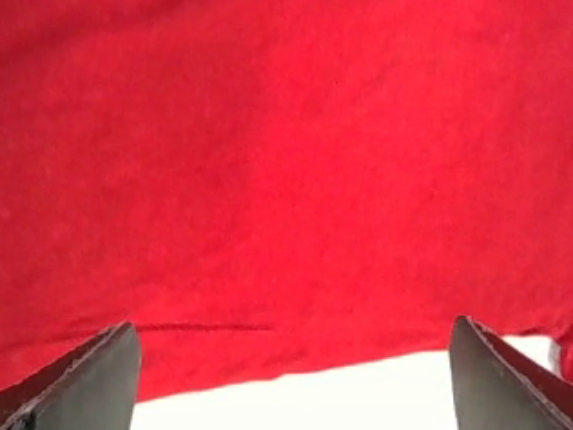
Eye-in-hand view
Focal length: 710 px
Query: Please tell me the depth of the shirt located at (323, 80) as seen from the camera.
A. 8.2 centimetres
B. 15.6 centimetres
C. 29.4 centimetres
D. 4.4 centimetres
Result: C
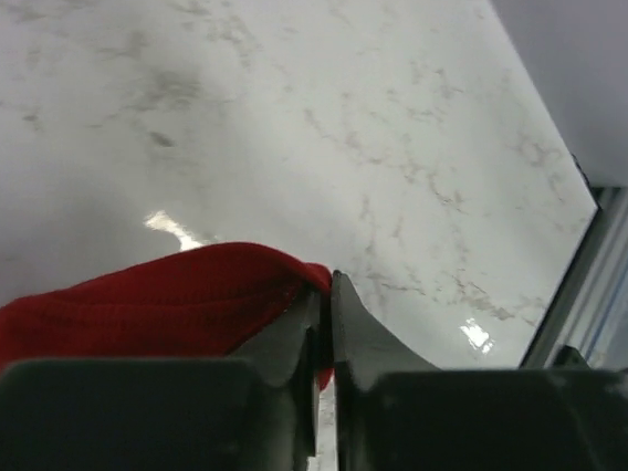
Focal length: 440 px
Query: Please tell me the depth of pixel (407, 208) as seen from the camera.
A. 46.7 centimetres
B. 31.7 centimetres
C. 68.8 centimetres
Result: B
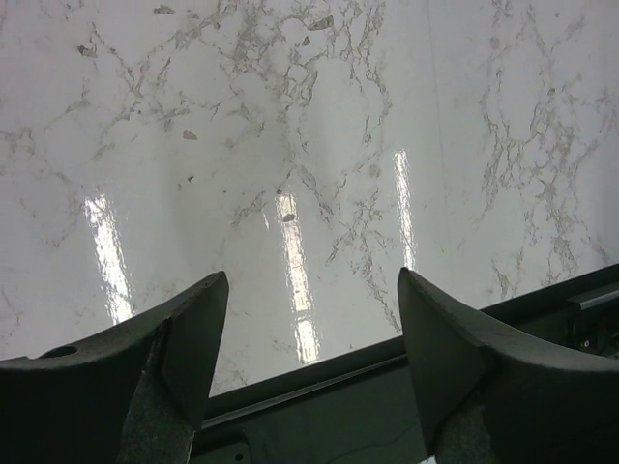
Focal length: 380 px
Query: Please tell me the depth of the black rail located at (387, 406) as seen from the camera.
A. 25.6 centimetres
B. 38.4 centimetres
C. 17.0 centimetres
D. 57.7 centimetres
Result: B
